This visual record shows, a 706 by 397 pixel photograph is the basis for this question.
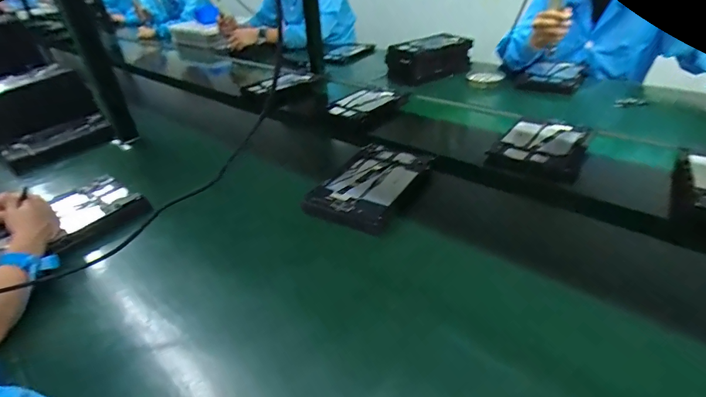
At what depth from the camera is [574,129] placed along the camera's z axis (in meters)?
0.818

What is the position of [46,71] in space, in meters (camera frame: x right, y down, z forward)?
(-0.885, -0.366, 1.059)

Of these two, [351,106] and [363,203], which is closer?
[363,203]

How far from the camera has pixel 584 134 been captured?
2.609 ft

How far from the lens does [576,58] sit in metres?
1.163

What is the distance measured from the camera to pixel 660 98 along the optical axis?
116.7 cm

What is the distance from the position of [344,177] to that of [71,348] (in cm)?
47.0

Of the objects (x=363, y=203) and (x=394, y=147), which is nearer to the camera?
(x=363, y=203)

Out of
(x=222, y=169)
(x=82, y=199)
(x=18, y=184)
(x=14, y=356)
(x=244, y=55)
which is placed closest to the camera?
(x=14, y=356)

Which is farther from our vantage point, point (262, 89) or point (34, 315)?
point (262, 89)

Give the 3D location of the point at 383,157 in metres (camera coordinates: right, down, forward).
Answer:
(0.062, -0.082, 0.736)

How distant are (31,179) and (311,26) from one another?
0.916 metres

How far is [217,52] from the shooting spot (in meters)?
1.821

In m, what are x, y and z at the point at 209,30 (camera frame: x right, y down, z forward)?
(-0.828, -0.966, 2.111)

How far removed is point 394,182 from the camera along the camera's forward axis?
0.667 metres

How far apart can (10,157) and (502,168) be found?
1089 mm

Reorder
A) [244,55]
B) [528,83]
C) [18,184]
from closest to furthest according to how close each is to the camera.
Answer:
[18,184] < [528,83] < [244,55]

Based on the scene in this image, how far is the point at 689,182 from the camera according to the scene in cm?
61.1

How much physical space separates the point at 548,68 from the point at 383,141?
2.327ft

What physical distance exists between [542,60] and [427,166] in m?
0.751

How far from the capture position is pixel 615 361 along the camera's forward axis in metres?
0.436

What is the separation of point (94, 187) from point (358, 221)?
1.696 ft

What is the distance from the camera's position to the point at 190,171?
1012 millimetres
